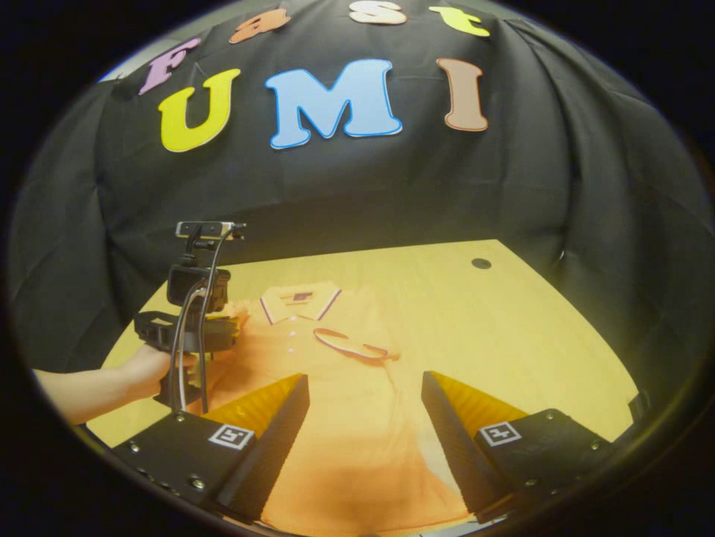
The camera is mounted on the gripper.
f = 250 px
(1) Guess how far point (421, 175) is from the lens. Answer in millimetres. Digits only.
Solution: 583
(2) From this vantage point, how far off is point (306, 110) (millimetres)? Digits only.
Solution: 469
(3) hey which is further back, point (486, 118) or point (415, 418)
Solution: point (486, 118)
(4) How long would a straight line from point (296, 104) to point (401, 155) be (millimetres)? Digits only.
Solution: 317
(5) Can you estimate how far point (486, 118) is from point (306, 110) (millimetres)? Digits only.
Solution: 504
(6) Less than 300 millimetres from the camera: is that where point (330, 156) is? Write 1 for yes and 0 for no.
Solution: 0
